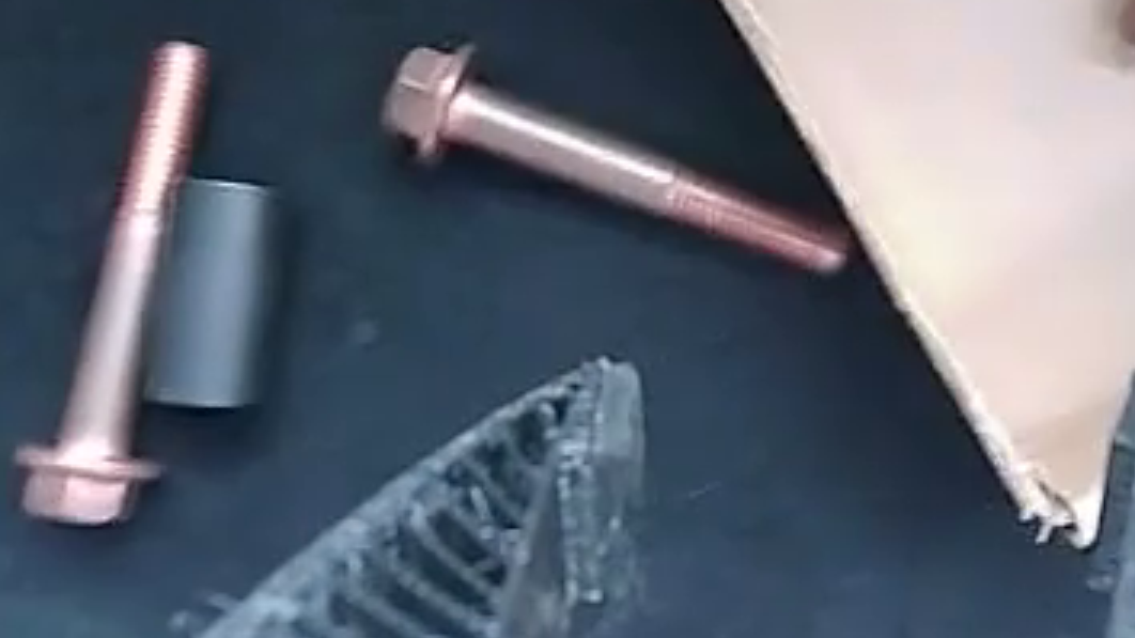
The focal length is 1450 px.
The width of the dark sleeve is 16 mm.
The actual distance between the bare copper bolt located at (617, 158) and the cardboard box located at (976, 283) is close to 60 mm.
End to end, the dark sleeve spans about 35 mm.
